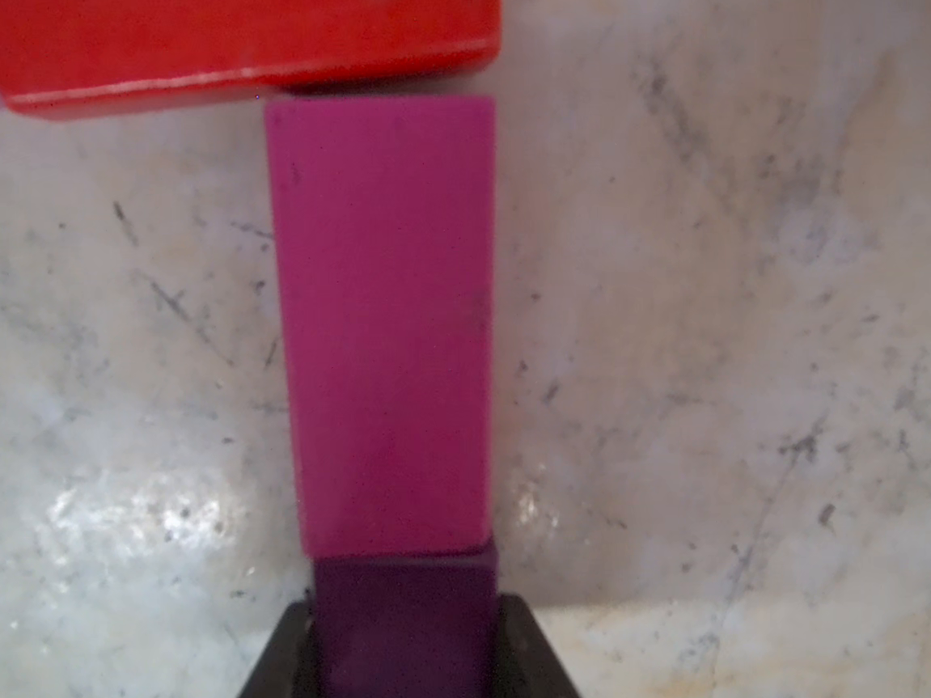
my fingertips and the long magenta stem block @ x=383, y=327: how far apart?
about 0.055m
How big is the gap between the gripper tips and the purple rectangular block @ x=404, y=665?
about 0.007m
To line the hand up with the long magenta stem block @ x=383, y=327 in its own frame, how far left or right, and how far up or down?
0.002m left; 0.055m up
